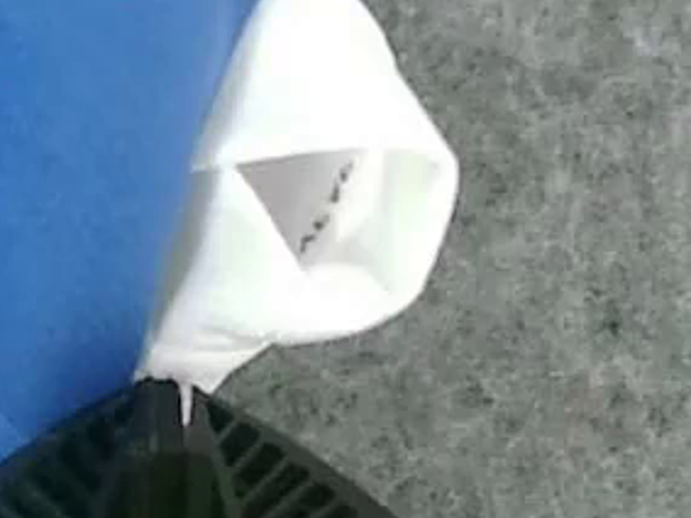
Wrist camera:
pixel x=665, y=301 depth ... 14.2 cm
pixel x=521, y=69 depth ... 14.2 cm
pixel x=589, y=463 depth ... 13.9 cm
pixel x=369, y=338 depth ... 13.8 cm
pixel x=513, y=98 depth ... 14.2 cm
